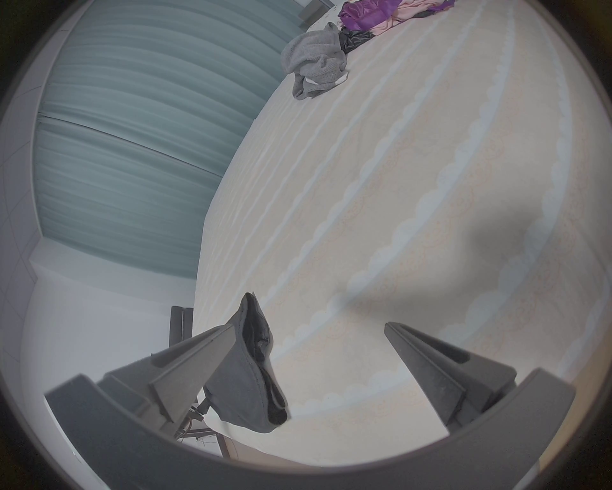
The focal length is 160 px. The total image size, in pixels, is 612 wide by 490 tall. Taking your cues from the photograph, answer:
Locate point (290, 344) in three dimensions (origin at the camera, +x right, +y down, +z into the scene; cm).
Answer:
(-1.8, 11.6, 17.7)

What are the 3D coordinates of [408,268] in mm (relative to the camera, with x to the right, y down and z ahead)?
(75, 16, 108)

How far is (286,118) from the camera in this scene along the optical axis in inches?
15.69

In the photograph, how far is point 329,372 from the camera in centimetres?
13.0

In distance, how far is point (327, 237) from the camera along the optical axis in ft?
0.580

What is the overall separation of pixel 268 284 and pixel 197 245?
1.996m

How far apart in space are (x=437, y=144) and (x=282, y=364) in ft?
0.924

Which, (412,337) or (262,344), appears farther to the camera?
(262,344)

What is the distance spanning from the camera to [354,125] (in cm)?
18.4

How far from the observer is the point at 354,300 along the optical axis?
0.441 feet

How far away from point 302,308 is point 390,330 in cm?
11.1

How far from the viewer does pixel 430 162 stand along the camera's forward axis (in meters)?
0.108

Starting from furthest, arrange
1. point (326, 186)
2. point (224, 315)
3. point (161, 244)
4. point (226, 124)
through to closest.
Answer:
point (161, 244), point (226, 124), point (224, 315), point (326, 186)

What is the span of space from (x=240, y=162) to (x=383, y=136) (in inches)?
29.63

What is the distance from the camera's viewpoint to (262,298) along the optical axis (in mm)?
245

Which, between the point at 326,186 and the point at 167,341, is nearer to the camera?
the point at 326,186

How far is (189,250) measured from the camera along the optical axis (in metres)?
1.801

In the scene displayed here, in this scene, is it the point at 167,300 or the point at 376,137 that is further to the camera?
the point at 167,300

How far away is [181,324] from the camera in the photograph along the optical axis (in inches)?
64.64

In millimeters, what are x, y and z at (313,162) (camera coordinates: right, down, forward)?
(12, -125, 232)

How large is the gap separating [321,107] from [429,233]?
0.310m

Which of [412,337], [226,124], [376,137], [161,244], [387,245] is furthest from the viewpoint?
[161,244]

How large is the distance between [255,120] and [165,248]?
1777 mm
